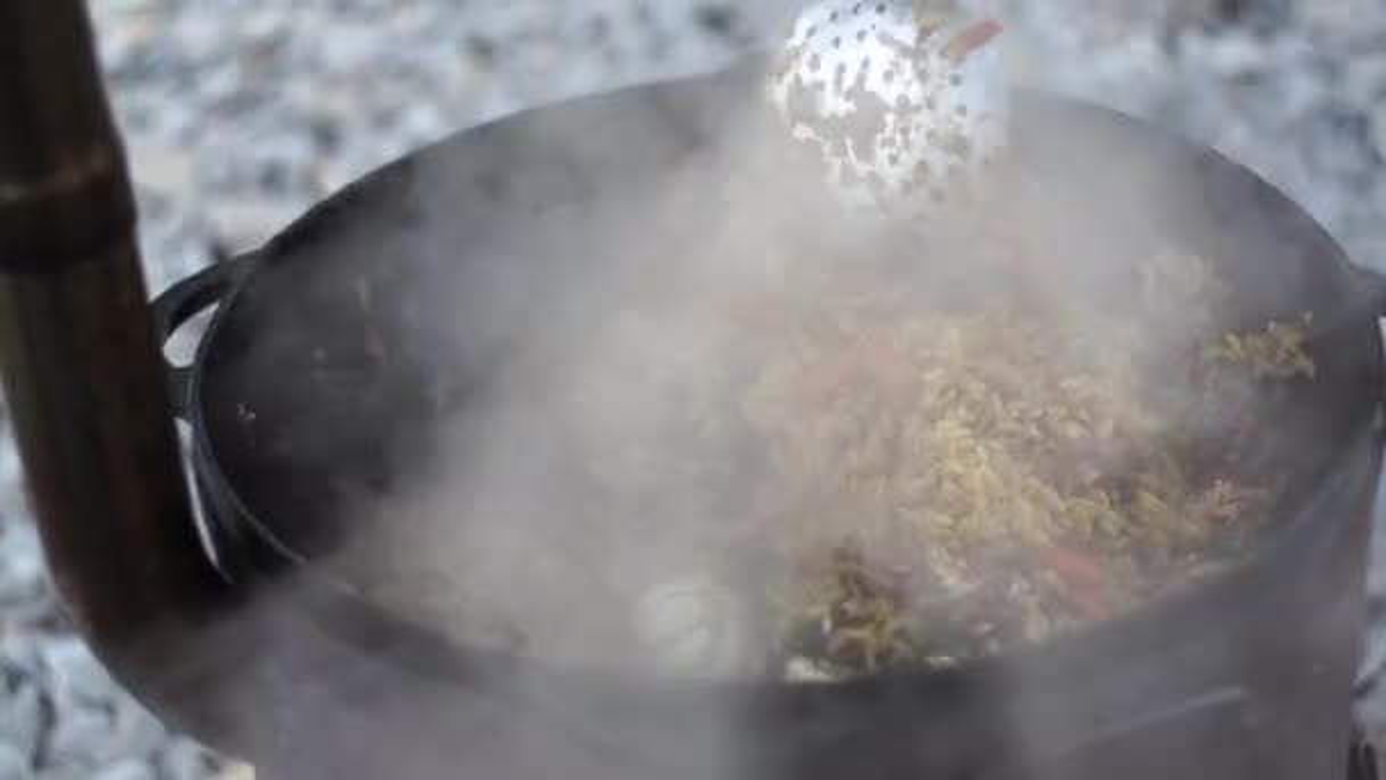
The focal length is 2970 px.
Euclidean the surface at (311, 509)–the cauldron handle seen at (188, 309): 0.13 m
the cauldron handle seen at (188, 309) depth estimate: 1.38 m
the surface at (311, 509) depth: 1.32 m
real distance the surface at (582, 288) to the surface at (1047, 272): 0.23 m
